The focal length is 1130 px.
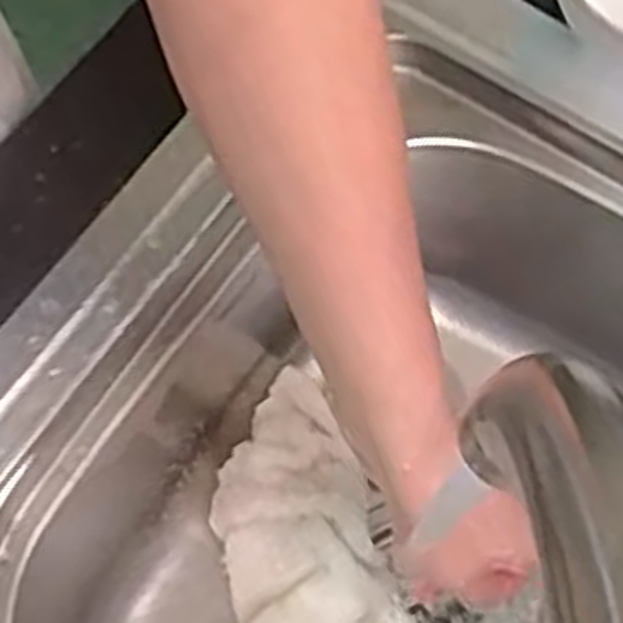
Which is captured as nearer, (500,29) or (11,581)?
(11,581)

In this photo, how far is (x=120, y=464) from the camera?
0.63m

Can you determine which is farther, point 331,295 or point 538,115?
point 538,115

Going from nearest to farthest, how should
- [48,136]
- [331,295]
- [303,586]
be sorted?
[331,295] < [48,136] < [303,586]

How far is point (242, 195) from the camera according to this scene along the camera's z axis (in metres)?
0.41

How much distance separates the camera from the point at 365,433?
45.2 centimetres

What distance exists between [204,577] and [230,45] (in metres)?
0.38

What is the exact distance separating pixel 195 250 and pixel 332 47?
0.19m

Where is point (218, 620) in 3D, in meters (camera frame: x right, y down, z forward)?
(-0.054, 0.180, 0.656)

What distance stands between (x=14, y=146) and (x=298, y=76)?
237 millimetres

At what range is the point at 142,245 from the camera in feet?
1.78

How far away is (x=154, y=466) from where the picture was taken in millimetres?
643

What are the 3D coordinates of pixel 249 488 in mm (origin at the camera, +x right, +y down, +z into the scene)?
(-35, 100, 640)

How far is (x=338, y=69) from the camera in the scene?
0.38 m

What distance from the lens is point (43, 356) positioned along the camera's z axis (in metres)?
0.52

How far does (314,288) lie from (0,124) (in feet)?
0.76

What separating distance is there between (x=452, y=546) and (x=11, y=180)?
0.911ft

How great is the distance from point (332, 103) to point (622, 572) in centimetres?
25.5

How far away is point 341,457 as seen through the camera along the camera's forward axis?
0.66m

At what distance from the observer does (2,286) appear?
53.6cm

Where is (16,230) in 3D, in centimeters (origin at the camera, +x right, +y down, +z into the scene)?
(-14.1, -3.9, 54.8)

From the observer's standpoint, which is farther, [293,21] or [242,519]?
[242,519]

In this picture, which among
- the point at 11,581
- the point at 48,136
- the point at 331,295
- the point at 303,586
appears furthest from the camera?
the point at 303,586
